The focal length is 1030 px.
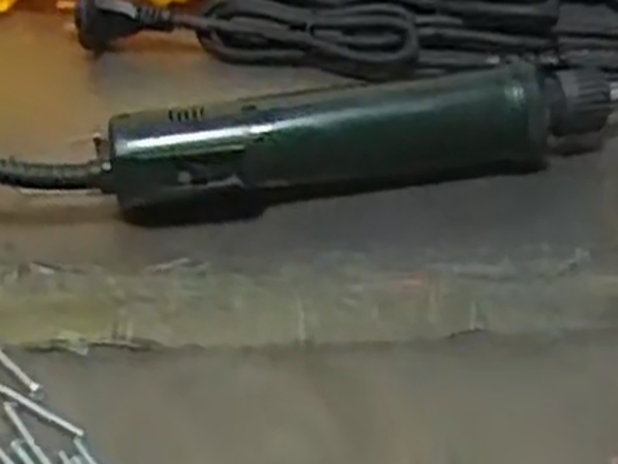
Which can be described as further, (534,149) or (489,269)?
(534,149)

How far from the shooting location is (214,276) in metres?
0.410

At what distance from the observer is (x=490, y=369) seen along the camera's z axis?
369 mm

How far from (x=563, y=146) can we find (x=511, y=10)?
0.100 meters

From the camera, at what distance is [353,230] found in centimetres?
43.1

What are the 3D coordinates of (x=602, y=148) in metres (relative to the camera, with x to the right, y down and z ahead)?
(0.127, -0.036, 0.458)

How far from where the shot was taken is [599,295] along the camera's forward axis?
1.289 ft

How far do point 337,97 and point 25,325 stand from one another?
0.519 ft

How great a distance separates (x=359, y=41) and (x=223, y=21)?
0.227 ft

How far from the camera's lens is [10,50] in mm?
557

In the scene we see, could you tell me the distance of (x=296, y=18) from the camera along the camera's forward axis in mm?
522

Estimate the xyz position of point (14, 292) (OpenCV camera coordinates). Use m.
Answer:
(-0.119, 0.025, 0.409)

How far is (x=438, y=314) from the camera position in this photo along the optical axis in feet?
1.276

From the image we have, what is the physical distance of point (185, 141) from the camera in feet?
1.398

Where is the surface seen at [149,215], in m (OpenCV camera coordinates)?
(-0.068, -0.007, 0.435)

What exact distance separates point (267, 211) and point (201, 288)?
0.052 m

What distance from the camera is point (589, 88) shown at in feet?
1.484

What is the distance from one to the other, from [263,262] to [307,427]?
8.5 centimetres

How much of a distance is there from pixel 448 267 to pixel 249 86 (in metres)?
0.164
